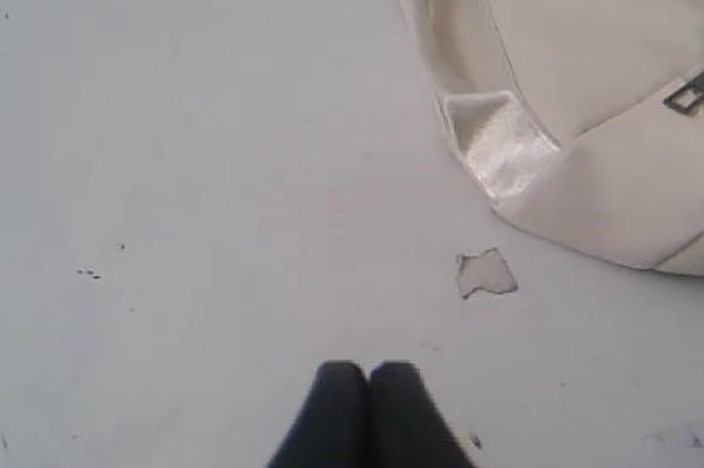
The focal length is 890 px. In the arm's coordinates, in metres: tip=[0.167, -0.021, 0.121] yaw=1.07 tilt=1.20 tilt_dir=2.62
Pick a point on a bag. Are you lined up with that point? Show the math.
Bag: at (681, 29)
Going straight down, the gripper lands: below the image
Offset right in the image ~ 0.114 m
Offset up in the image ~ 0.197 m
Image right, in the arm's axes = (cos(yaw), sin(yaw)) = (cos(1.07), sin(1.07)) = (0.480, 0.877)
Image up, in the arm's axes = (-sin(yaw), cos(yaw)) = (-0.877, 0.480)
Move = offset right * image right + offset up * image up = 0.114 * (0.480, 0.877) + 0.197 * (-0.877, 0.480) = (-0.118, 0.195) m
New position = tip + move = (0.167, -0.021) + (-0.118, 0.195) = (0.049, 0.174) m
Distance to move = sqrt((-0.118)**2 + 0.195**2) = 0.228 m
Lined up (within 0.02 m)? 0.228 >= 0.02, so no
